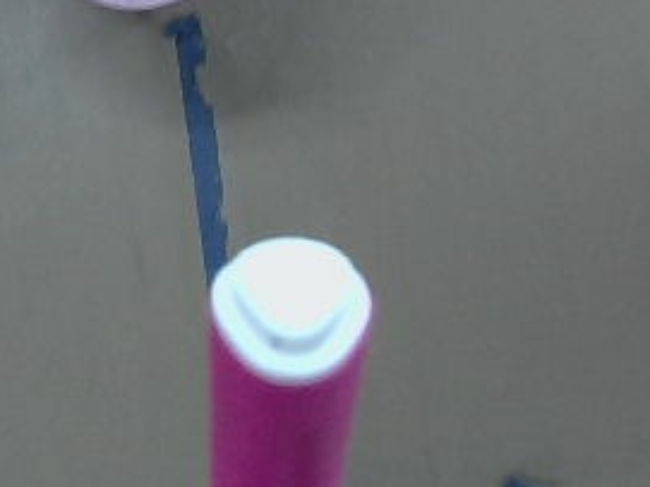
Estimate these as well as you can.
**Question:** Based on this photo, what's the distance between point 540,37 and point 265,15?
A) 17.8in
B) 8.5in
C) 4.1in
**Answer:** C

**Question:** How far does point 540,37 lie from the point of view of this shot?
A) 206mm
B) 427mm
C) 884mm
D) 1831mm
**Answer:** B

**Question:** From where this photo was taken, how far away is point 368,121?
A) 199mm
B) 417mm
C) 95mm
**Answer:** B

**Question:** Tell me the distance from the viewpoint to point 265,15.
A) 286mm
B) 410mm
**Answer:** B

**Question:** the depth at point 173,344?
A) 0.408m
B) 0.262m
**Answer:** A

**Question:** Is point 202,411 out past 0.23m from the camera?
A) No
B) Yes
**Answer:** B

